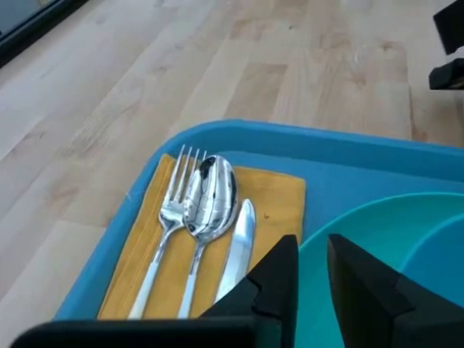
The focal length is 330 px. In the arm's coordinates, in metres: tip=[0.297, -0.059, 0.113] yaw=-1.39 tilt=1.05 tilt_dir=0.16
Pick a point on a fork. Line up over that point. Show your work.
Fork: at (169, 215)
Where the gripper would land: (287, 345)
Offset right in the image: about -0.087 m
Offset up in the image: about 0.085 m
Image right, in the arm's axes = (cos(yaw), sin(yaw)) = (cos(-1.39), sin(-1.39)) = (0.180, -0.984)
Image up, in the arm's axes = (-sin(yaw), cos(yaw)) = (0.984, 0.180)
Move = offset right * image right + offset up * image up = -0.087 * (0.180, -0.984) + 0.085 * (0.984, 0.180) = (0.068, 0.101) m
New position = tip + move = (0.297, -0.059) + (0.068, 0.101) = (0.365, 0.042) m
Distance to move = sqrt(0.068^2 + 0.101^2) = 0.122 m
Already lined up (within 0.02 m)? 0.122 >= 0.02, so no
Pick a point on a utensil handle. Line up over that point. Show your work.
Utensil handle: at (188, 297)
Where the gripper would land: (287, 345)
Offset right in the image: about -0.064 m
Offset up in the image: about 0.025 m
Image right, in the arm's axes = (cos(yaw), sin(yaw)) = (cos(-1.39), sin(-1.39)) = (0.180, -0.984)
Image up, in the arm's axes = (-sin(yaw), cos(yaw)) = (0.984, 0.180)
Move = offset right * image right + offset up * image up = -0.064 * (0.180, -0.984) + 0.025 * (0.984, 0.180) = (0.013, 0.067) m
New position = tip + move = (0.297, -0.059) + (0.013, 0.067) = (0.310, 0.008) m
Distance to move = sqrt(0.013^2 + 0.067^2) = 0.068 m
Already lined up (within 0.02 m)? 0.068 >= 0.02, so no
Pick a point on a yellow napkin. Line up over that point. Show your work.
Yellow napkin: at (273, 190)
Where the gripper would land: (287, 345)
Offset right in the image: about -0.009 m
Offset up in the image: about 0.109 m
Image right, in the arm's axes = (cos(yaw), sin(yaw)) = (cos(-1.39), sin(-1.39)) = (0.180, -0.984)
Image up, in the arm's axes = (-sin(yaw), cos(yaw)) = (0.984, 0.180)
Move = offset right * image right + offset up * image up = -0.009 * (0.180, -0.984) + 0.109 * (0.984, 0.180) = (0.106, 0.028) m
New position = tip + move = (0.297, -0.059) + (0.106, 0.028) = (0.403, -0.031) m
Distance to move = sqrt(0.106^2 + 0.028^2) = 0.110 m
Already lined up (within 0.02 m)? 0.110 >= 0.02, so no
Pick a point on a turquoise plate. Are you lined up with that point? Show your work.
Turquoise plate: at (396, 226)
Where the gripper would land: (287, 345)
Offset right in the image: about 0.078 m
Offset up in the image: about 0.074 m
Image right, in the arm's axes = (cos(yaw), sin(yaw)) = (cos(-1.39), sin(-1.39)) = (0.180, -0.984)
Image up, in the arm's axes = (-sin(yaw), cos(yaw)) = (0.984, 0.180)
Move = offset right * image right + offset up * image up = 0.078 * (0.180, -0.984) + 0.074 * (0.984, 0.180) = (0.087, -0.063) m
New position = tip + move = (0.297, -0.059) + (0.087, -0.063) = (0.384, -0.122) m
Distance to move = sqrt(0.087^2 + (-0.063)^2) = 0.107 m
Lined up (within 0.02 m)? 0.107 >= 0.02, so no
